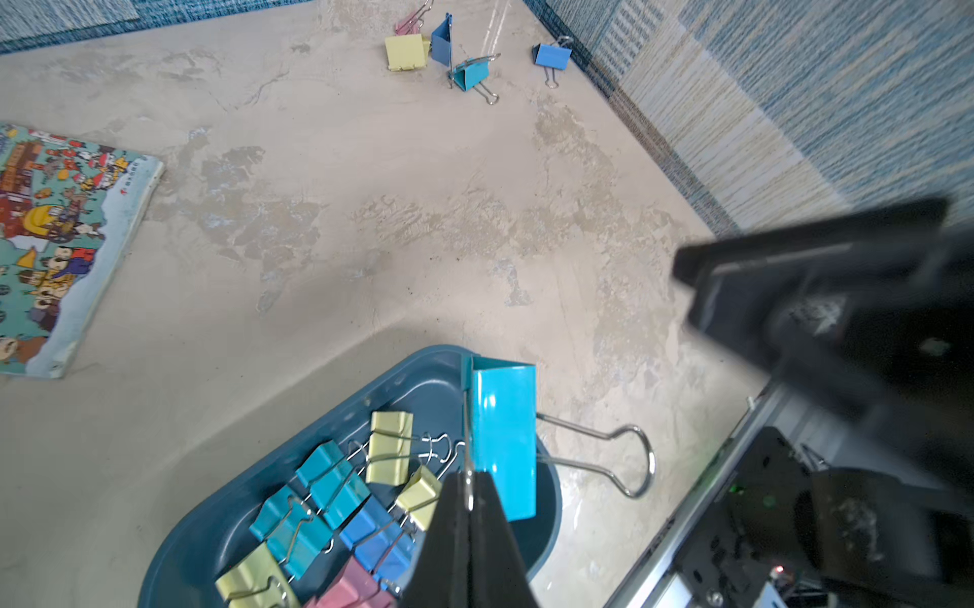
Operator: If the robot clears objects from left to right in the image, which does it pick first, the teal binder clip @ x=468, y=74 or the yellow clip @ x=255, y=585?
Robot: the yellow clip
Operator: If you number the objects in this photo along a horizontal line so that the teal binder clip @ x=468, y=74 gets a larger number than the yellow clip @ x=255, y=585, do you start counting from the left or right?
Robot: left
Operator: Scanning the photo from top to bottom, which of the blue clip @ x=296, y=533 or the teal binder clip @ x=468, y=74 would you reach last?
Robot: the blue clip
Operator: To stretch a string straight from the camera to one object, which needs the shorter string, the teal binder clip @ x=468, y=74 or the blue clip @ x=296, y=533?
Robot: the blue clip
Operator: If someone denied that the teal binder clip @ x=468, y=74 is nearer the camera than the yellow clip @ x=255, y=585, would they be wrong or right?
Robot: right
